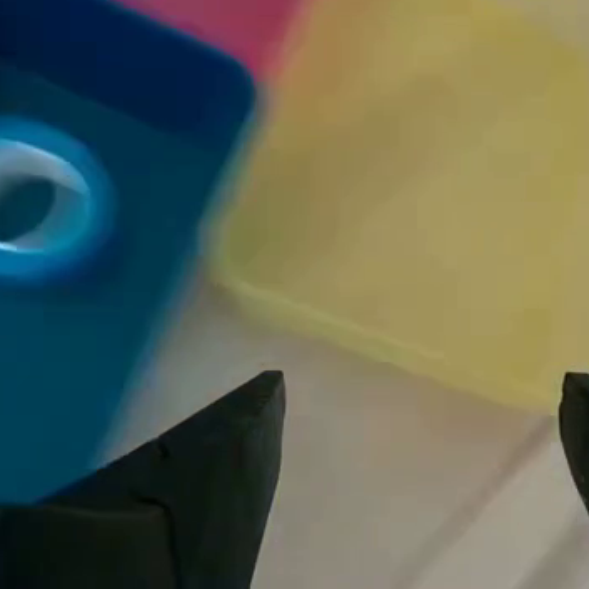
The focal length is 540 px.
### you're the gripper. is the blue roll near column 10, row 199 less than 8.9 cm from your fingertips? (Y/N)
N.

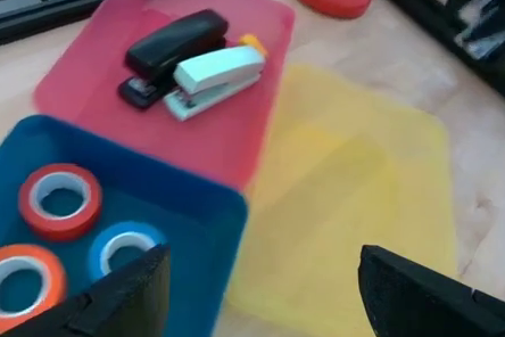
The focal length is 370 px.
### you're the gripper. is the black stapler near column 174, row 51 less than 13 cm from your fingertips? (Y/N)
N.

